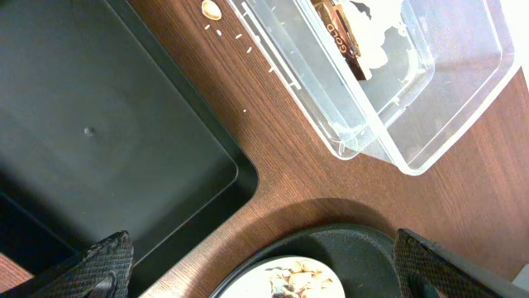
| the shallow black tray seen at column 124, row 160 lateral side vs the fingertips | left |
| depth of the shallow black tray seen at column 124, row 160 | 25 cm |
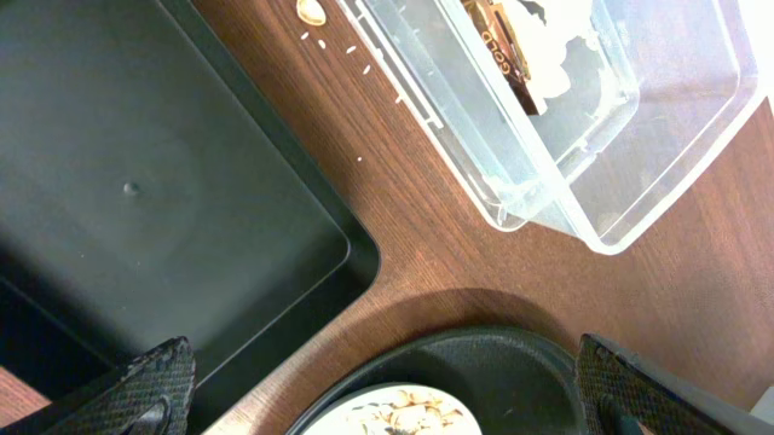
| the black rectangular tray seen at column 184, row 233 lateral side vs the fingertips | left |
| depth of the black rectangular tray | 25 cm |
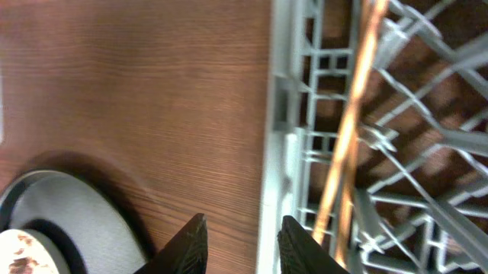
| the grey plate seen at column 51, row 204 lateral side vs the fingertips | left |
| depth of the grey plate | 37 cm |
